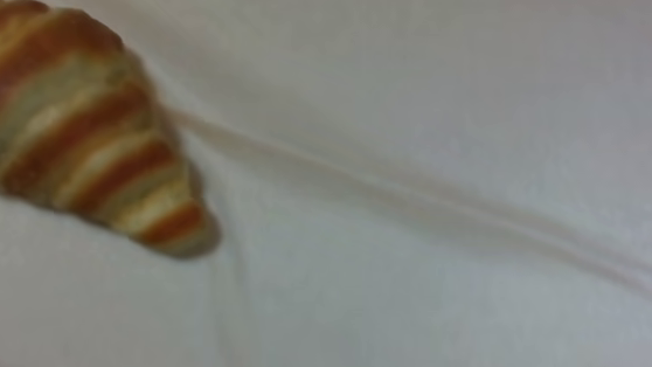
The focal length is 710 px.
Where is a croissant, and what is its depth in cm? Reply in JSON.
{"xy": [58, 109], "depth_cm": 27.4}
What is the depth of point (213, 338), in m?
0.324
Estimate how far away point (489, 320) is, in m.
0.344
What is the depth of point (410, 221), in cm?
34.1
